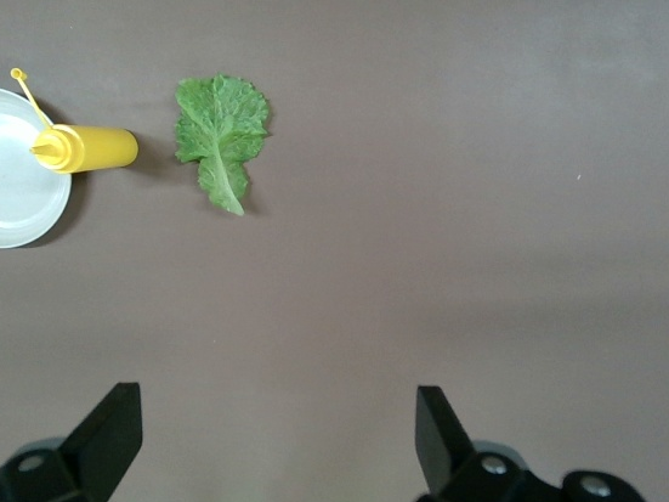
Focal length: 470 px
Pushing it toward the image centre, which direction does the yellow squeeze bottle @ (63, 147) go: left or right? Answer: Right
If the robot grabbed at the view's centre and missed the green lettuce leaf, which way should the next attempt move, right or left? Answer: Left
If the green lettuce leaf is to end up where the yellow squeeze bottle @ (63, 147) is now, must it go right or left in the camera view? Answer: Left
